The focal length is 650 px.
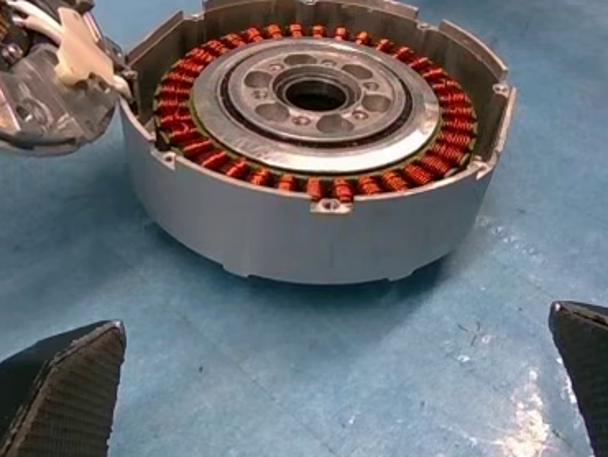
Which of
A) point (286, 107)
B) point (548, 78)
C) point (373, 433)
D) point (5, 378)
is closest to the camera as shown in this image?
point (5, 378)

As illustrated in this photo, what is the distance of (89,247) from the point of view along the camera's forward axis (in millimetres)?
151

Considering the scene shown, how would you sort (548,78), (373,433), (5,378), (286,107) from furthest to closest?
(548,78) > (286,107) > (373,433) > (5,378)

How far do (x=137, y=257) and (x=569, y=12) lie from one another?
0.217 meters

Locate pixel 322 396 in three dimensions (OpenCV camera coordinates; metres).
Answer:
(0.004, 0.033, 0.127)

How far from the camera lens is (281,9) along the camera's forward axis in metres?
0.187

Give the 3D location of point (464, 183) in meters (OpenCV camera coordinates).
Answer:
(0.032, -0.009, 0.130)

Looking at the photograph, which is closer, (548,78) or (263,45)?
(263,45)

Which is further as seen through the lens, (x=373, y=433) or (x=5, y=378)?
(x=373, y=433)

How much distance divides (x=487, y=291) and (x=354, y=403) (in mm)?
46

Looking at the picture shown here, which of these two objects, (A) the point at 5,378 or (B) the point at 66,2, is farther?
(B) the point at 66,2

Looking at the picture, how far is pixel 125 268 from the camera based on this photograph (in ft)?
0.482

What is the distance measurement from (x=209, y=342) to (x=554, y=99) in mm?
151

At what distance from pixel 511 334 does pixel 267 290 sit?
55mm

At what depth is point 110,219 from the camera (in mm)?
159

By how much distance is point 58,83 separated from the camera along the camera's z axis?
0.411ft

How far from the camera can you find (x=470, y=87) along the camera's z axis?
0.169 meters

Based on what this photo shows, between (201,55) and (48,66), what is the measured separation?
0.172 ft

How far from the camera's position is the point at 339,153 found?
141 mm

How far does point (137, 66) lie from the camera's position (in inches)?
6.18

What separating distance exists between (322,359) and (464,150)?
0.057 m

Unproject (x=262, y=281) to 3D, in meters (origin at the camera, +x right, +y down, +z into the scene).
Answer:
(-0.009, 0.012, 0.148)

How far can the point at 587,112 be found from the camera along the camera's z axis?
216mm
